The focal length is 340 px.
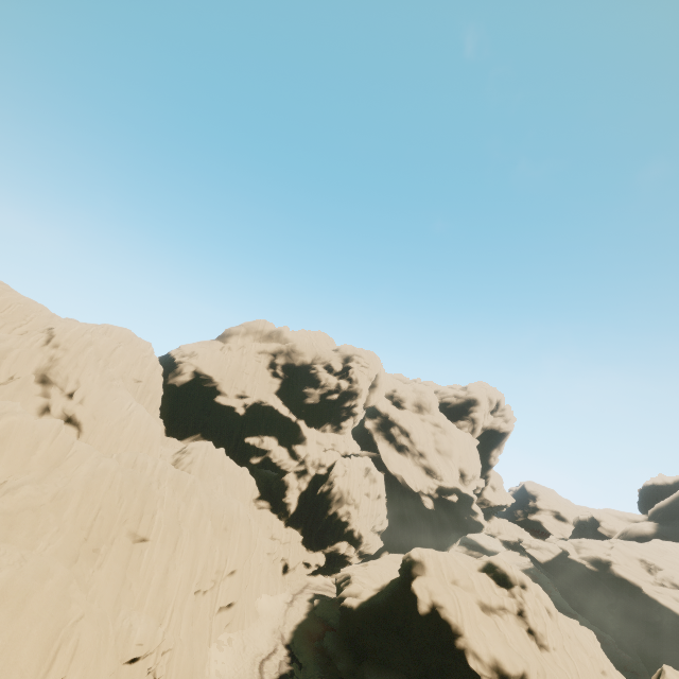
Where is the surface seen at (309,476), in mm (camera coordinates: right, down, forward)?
(-4695, 21335, 52719)

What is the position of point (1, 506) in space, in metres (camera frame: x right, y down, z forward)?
(-15.68, 7.76, 15.76)

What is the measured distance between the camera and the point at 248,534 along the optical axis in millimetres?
34875

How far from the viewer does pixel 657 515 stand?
76500 mm

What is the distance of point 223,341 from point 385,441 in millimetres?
41448

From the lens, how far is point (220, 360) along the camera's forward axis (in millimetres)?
60844

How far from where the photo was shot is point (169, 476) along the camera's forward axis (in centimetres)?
3078

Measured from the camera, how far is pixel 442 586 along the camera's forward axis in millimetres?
28672

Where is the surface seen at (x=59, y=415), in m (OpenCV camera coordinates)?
(-26.84, 7.28, 32.59)

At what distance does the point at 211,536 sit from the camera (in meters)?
29.9

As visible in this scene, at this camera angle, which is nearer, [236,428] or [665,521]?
[236,428]

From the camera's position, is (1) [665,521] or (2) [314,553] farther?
(1) [665,521]

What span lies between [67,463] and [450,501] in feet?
200

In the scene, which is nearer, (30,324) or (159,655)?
(159,655)

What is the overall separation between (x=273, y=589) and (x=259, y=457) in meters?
18.2

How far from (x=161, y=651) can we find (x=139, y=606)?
10.2 feet

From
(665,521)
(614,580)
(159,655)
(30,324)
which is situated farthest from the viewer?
(665,521)

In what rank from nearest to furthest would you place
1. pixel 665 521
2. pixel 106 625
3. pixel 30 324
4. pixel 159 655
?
pixel 106 625 → pixel 159 655 → pixel 30 324 → pixel 665 521

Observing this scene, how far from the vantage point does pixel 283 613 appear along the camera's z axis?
3722 centimetres

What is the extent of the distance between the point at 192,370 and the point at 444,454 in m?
54.3

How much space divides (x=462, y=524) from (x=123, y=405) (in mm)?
59713

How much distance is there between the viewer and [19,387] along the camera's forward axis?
3209 cm

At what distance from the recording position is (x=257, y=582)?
37.9 m
